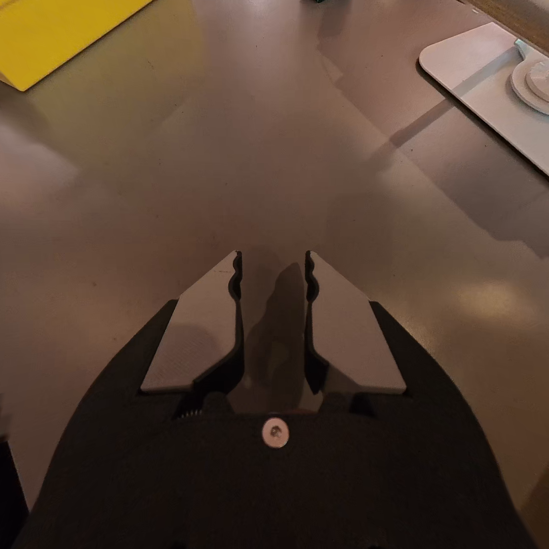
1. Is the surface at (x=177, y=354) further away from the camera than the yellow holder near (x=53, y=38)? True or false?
false
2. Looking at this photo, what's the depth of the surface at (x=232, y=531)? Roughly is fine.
roughly 4 centimeters
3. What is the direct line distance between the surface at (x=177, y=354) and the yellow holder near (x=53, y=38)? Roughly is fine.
roughly 37 centimeters
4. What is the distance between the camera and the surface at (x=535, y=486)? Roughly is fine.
roughly 12 centimeters
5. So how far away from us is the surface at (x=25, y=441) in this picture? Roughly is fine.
roughly 14 centimeters
